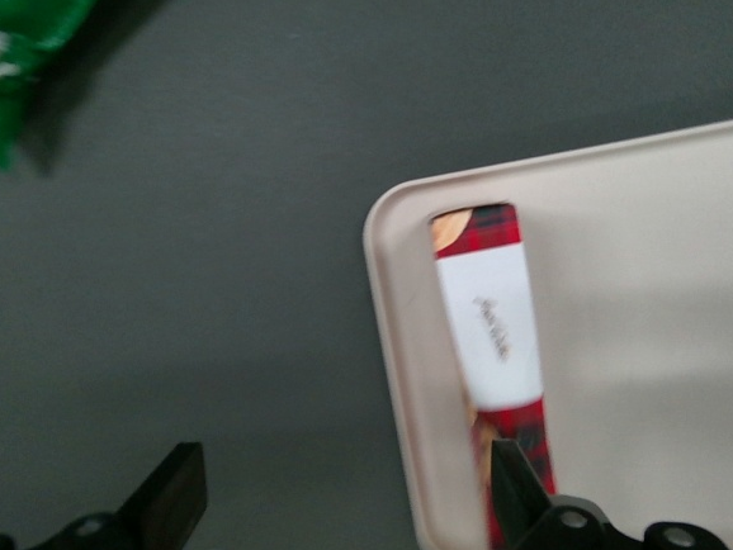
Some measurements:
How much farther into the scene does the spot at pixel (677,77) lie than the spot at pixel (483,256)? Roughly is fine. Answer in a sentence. Measured from the camera, the spot at pixel (677,77) sits behind the spot at pixel (483,256) by 5 centimeters.
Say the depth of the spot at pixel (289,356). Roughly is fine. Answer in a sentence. Measured from the camera, the spot at pixel (289,356) is 33 centimeters away.
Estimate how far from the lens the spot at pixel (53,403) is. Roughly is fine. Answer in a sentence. The image puts the spot at pixel (53,403) at a depth of 37 centimeters.
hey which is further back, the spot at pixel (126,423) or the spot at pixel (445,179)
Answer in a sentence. Between the spot at pixel (126,423) and the spot at pixel (445,179), the more distant from the lens is the spot at pixel (126,423).
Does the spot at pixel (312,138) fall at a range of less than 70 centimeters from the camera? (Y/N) Y
